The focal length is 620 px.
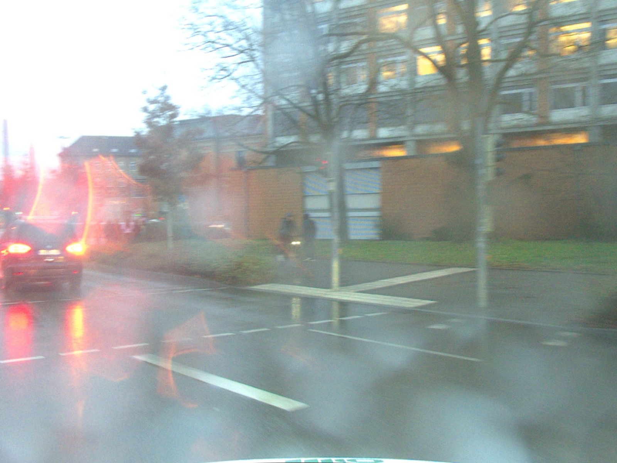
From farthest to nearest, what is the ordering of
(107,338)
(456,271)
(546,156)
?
(546,156), (456,271), (107,338)

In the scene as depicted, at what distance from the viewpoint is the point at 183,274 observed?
19.6 meters

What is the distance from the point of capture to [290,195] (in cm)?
4215

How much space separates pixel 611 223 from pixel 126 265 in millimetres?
20473

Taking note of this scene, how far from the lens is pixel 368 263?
21.2m

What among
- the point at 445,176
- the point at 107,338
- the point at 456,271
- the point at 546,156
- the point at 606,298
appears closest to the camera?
the point at 107,338

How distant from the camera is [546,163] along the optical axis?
3288 cm

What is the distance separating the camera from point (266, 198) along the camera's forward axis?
43.4 m

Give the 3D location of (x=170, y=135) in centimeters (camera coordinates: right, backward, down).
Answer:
(-464, -2082, -307)

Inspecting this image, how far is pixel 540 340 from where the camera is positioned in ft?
29.1

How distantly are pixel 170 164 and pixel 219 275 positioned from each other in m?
5.12

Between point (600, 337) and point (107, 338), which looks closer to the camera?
point (107, 338)

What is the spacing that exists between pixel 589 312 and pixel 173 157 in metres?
15.1

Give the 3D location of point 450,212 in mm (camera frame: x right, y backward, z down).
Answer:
(8120, -35790, -1056)

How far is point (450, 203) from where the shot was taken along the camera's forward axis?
118 feet

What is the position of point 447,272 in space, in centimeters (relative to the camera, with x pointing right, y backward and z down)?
(392, -1758, 111)

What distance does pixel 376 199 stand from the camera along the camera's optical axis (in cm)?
3887

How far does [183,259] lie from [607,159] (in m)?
22.6

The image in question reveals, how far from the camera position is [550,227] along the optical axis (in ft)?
106

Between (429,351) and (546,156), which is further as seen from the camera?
(546,156)

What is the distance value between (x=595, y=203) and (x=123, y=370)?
26889 mm

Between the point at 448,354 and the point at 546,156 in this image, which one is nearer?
the point at 448,354

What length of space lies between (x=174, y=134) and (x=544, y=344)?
15.9 metres
